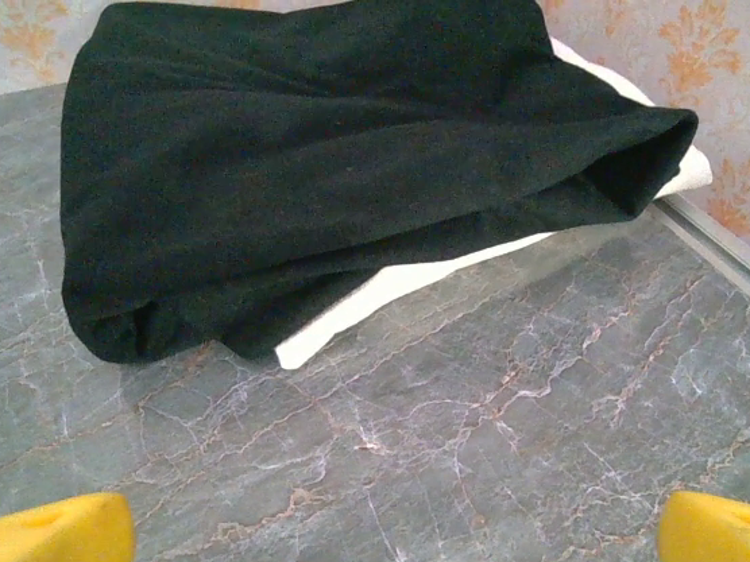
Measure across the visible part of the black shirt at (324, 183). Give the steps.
True size: about 31.2 cm
Endpoints: (60, 187), (710, 179)
Apparent size = sqrt((710 - 60)^2 + (187 - 179)^2) = 650 px
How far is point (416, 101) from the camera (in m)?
0.260
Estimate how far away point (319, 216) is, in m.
0.178
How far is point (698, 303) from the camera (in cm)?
21.5
